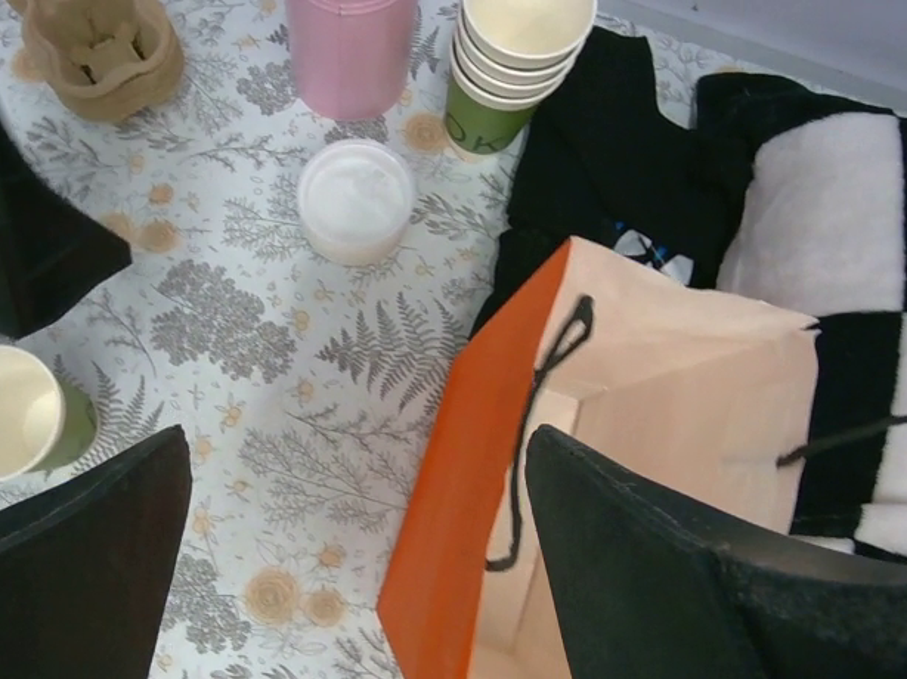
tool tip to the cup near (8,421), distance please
About 421 millimetres

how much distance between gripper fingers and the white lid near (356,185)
About 396 millimetres

